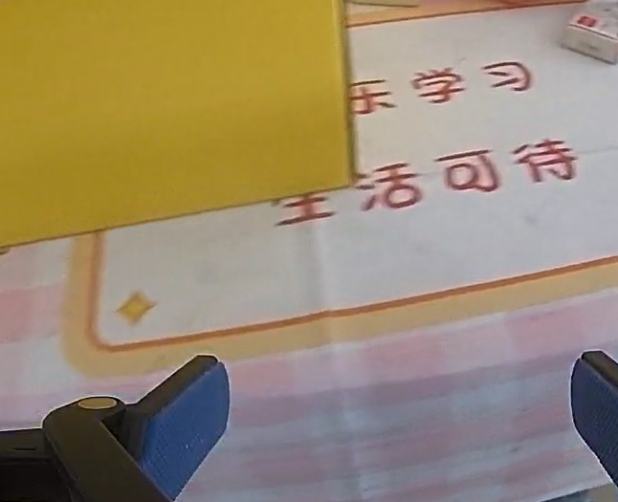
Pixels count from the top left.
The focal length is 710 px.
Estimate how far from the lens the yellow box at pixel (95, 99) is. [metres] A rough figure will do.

About 0.25 m

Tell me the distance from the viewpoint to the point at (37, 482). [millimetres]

About 84 mm

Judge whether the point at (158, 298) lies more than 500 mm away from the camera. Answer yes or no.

No

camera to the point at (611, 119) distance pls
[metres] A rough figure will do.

About 0.31 m

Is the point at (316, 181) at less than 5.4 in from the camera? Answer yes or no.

No

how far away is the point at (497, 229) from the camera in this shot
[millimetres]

About 277 mm

